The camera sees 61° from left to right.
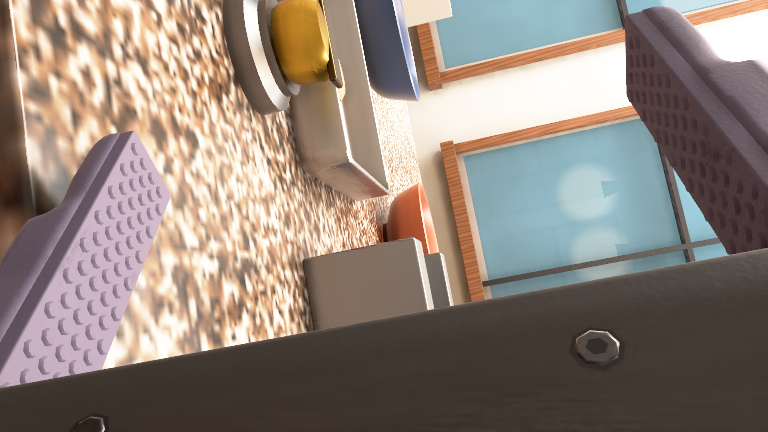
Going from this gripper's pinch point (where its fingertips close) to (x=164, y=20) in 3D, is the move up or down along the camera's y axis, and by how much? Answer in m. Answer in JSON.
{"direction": "up", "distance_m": 0.045}

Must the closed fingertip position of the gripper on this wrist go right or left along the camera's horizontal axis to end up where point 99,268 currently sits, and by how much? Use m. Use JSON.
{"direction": "left", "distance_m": 0.054}

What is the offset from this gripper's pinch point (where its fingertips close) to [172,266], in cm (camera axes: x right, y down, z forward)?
(-6.3, 3.9, 4.8)

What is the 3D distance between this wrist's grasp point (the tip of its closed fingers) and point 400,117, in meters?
0.951

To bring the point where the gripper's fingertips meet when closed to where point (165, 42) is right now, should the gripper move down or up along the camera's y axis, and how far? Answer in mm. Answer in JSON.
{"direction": "up", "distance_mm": 36}

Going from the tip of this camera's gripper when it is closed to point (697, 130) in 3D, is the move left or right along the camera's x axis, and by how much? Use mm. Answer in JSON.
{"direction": "right", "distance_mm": 53}

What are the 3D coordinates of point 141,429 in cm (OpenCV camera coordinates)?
(-2.4, 2.1, 6.5)

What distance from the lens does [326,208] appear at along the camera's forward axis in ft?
1.373

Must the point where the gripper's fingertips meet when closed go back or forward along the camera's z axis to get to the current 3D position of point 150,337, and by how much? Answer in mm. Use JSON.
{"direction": "forward", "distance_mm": 27}

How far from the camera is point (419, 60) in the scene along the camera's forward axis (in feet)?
10.231

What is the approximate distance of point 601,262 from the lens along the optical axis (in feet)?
9.211

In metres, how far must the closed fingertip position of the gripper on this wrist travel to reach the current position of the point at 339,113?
0.220

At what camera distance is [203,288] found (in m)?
0.217

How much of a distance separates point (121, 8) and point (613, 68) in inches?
119.89

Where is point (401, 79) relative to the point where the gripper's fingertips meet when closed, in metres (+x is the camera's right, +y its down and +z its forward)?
(0.018, -0.108, 0.482)

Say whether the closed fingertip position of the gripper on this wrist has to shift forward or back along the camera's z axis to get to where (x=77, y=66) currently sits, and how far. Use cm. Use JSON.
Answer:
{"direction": "forward", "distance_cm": 1.9}

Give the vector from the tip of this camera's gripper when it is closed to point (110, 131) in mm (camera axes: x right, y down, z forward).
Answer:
(-73, 1, 29)

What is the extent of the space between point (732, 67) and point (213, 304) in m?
0.170

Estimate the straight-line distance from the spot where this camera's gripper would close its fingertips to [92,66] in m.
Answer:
0.083

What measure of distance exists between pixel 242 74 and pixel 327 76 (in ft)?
0.136
